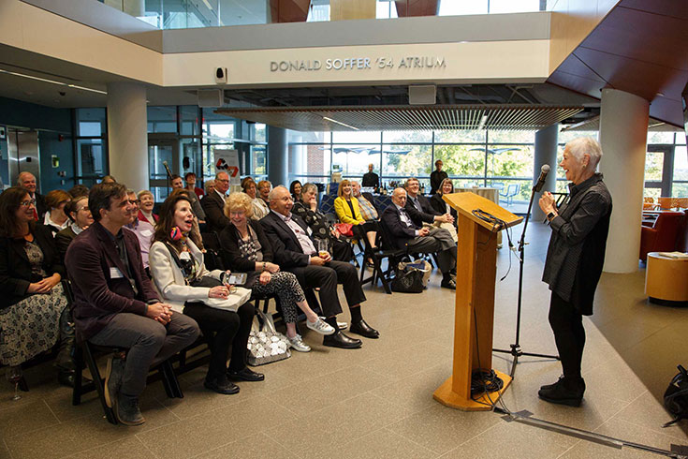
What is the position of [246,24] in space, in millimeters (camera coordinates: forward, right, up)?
(8656, -1717, 3607)

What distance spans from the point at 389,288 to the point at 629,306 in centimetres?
280

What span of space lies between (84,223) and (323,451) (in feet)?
8.58

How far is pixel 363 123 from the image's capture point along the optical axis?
13.0 meters

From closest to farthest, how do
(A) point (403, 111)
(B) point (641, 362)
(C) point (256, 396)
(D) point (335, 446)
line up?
1. (D) point (335, 446)
2. (C) point (256, 396)
3. (B) point (641, 362)
4. (A) point (403, 111)

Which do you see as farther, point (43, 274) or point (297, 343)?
point (297, 343)

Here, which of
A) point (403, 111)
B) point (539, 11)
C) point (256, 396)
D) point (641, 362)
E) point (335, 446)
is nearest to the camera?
point (335, 446)

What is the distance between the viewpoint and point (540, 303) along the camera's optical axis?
19.0ft

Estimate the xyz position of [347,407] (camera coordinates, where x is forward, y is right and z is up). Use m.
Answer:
(3.16, 0.02, -1.15)

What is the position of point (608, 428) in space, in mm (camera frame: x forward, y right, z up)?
(2930, 1581, -1187)

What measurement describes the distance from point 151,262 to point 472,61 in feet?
20.6

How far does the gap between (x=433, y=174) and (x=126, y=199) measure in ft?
29.9

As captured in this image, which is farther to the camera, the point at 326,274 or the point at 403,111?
the point at 403,111

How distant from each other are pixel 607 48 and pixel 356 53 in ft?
13.4

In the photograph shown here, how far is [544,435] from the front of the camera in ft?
9.30

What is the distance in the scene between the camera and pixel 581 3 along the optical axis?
534cm

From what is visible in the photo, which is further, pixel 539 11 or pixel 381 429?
pixel 539 11

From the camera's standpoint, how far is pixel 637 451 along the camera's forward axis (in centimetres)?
269

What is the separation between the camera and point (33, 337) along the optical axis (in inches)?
133

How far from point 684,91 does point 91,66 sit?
8.05 m

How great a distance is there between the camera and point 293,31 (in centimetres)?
841

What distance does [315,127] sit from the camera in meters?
15.0

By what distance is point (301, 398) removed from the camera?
3293mm
